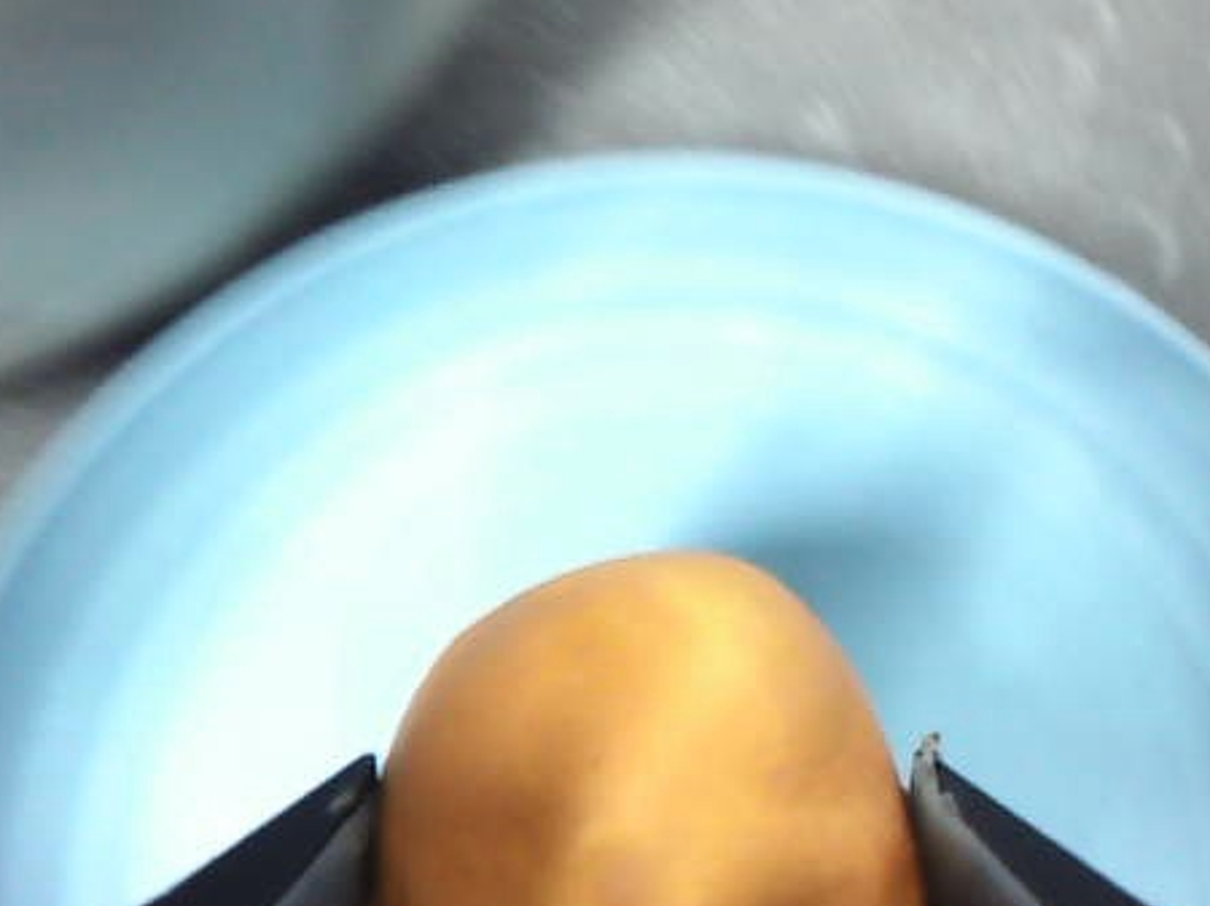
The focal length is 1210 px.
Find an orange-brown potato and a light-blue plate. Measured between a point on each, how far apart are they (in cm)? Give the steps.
Orange-brown potato: pixel (646, 880), depth ~ 9.2 cm
Light-blue plate: pixel (1084, 565), depth ~ 17.6 cm
Difference across the image ~ 6.8 cm
Depth difference = 17.6 - 9.2 = 8.4 cm
Total distance = sqrt(difference across the image**2 + depth difference**2) = sqrt(6.8**2 + 8.4**2) = 10.8 cm
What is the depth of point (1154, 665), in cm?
17.3
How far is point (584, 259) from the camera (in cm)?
17.7
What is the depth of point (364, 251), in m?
0.171
